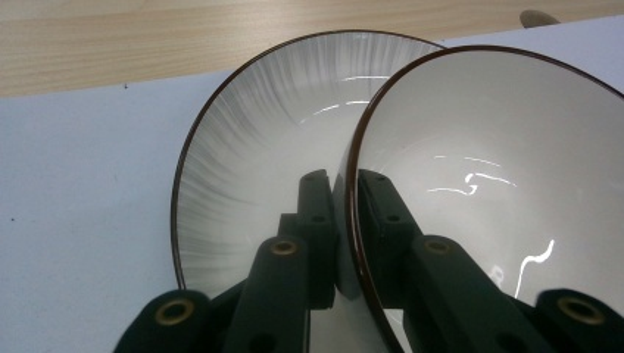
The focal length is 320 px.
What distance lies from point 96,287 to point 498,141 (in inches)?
6.66

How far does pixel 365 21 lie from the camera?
9.85 inches

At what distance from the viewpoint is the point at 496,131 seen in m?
0.13

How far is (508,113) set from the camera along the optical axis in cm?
12.4

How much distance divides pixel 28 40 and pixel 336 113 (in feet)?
0.60

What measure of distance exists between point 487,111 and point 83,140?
0.17 metres

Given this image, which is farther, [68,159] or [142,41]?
[142,41]

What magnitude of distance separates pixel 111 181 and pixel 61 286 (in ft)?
0.14

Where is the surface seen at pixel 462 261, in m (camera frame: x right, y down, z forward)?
(0.030, 0.017, 0.064)

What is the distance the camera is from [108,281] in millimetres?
116

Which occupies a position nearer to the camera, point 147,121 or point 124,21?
point 147,121

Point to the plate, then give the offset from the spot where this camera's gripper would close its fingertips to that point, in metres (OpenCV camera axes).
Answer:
(243,169), offset (-0.038, -0.010, 0.019)

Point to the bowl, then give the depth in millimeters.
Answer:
(499, 169), 147 millimeters

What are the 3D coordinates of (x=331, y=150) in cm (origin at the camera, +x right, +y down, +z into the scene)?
(0.9, -1.3, 15.5)

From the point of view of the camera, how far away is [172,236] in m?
0.10

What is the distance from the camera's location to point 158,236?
12.7 centimetres

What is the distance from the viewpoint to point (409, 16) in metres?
0.26

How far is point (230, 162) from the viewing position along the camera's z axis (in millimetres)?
128

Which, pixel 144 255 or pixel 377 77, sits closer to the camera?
pixel 144 255
